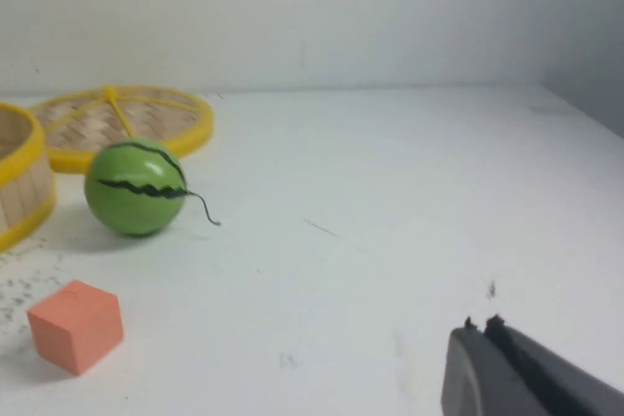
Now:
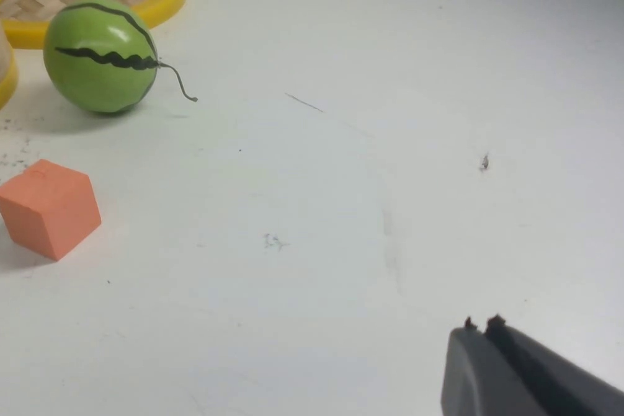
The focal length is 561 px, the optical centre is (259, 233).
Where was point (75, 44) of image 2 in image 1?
[115, 177]
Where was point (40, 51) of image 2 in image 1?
[80, 177]
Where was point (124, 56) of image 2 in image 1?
[157, 187]
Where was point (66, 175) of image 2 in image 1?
[95, 293]
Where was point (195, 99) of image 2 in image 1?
[218, 224]
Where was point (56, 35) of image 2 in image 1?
[99, 169]
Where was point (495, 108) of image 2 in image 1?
[501, 239]
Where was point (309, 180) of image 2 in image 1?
[323, 303]
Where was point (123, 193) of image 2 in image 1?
[146, 311]
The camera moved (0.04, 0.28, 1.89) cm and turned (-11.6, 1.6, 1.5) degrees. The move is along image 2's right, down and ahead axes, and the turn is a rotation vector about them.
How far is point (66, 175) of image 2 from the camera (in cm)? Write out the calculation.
Match in image 1: (95, 293)
Lens distortion: small
Corrected for the turn = (95, 293) rotated by (11.6, -1.6, -1.5) degrees = (78, 184)
Shift in x = 78 − 66 = 12 px
Pixels from centre = 78 − 259 = -181 px
Depth = (focal length × move right − pixels from centre × move ahead) / shift = (561 × 0.04 − (-181) × 1.89) / 12 = (22.44 − (-342.09)) / 12 = 364.53 / 12 = 30.4 cm
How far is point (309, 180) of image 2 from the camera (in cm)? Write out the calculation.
Match in image 1: (323, 303)
Lens distortion: small
Corrected for the turn = (323, 303) rotated by (11.6, -1.6, -1.5) degrees = (307, 187)
Shift in y = 187 − 180 = 7 px, too small to triangulate
Estimated depth ≈ 35.2 cm
